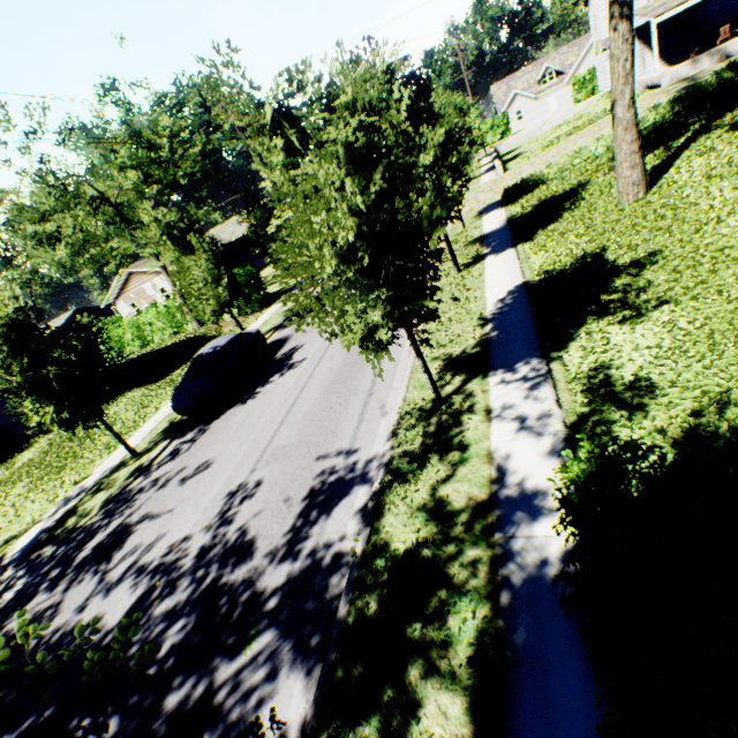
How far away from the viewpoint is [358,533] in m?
5.80

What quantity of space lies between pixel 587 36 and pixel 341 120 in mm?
80938

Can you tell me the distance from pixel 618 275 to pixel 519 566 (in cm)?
753

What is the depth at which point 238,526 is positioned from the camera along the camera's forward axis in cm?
748

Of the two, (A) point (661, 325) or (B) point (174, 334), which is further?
(B) point (174, 334)

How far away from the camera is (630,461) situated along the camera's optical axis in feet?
10.1

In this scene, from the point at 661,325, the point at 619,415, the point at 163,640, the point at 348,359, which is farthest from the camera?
the point at 348,359

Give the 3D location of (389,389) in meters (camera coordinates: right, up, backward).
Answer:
(0.52, -0.52, -9.45)

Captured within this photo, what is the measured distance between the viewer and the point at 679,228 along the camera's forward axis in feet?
29.3

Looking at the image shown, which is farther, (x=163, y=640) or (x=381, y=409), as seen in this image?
(x=381, y=409)

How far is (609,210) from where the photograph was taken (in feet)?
39.4

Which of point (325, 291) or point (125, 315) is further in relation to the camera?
point (125, 315)

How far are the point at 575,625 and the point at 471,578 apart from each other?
46.1 inches

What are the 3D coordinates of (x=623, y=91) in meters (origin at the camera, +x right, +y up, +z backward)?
(7.18, 7.83, -10.42)

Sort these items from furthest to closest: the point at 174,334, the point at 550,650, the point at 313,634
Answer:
the point at 174,334
the point at 313,634
the point at 550,650

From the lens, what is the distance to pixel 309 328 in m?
17.2

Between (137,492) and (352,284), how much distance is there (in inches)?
379

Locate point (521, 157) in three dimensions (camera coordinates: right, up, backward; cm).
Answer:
(1374, 1903, -3319)

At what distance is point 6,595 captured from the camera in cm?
903

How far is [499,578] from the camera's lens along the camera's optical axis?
14.5ft

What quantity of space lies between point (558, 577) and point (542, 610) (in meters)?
1.69

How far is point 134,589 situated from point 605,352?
33.2ft

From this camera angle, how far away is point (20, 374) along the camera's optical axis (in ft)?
34.0
